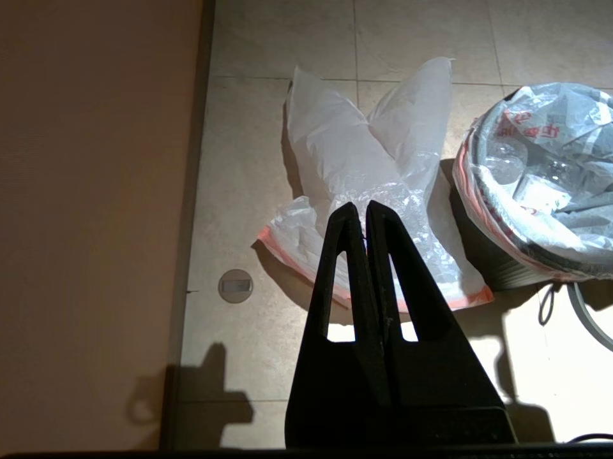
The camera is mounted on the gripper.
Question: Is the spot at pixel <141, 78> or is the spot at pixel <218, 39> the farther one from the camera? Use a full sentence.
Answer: Of the spot at pixel <141, 78> and the spot at pixel <218, 39>, the camera is farther from the spot at pixel <218, 39>.

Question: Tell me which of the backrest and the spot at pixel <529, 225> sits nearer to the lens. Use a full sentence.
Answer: No backrest in view, so I can't say.

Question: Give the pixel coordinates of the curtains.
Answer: This photo doesn't show any curtains.

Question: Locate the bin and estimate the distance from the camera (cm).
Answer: <490, 258>, 59 cm

